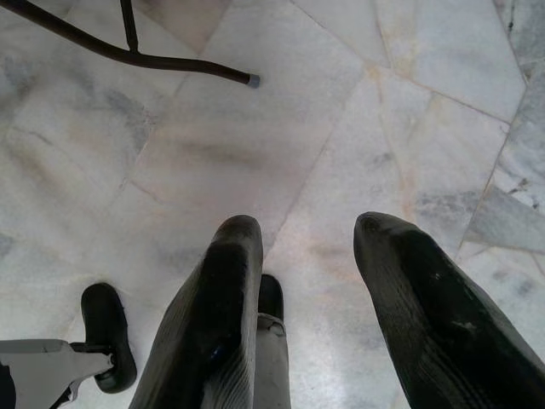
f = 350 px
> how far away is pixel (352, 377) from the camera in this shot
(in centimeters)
around 61.9 cm
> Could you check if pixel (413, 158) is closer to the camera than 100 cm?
yes
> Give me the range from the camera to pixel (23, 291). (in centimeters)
around 65.4 cm
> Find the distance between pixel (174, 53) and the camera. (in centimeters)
around 72.1 cm
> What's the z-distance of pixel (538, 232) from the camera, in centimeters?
around 67.2 cm
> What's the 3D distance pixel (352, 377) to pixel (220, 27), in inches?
around 29.2 in
